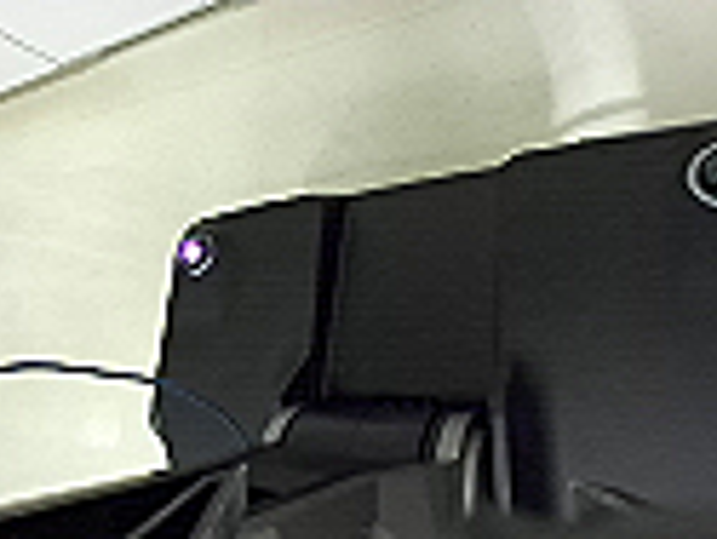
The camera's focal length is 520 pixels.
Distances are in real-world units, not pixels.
**Question:** Tell me how far it is between pixel [633, 54] and pixel [37, 318].
**Answer:** The Euclidean distance from pixel [633, 54] to pixel [37, 318] measures 51.3 inches.

**Question:** how far apart pixel [714, 421] and pixel [197, 312]
**Answer:** Pixel [714, 421] and pixel [197, 312] sit about 20.3 inches from each other.

**Question:** How far back from the lens is pixel [656, 123]?
**Answer:** Pixel [656, 123] lies at roughly 27.5 inches from the camera.

**Question:** For this image, determine the depth of pixel [714, 421].
**Answer:** The camera is separated from pixel [714, 421] by 14.9 inches.

**Question:** At what distance from the camera does pixel [197, 312] appear?
**Answer:** The distance between the lens and pixel [197, 312] is 24.6 inches.

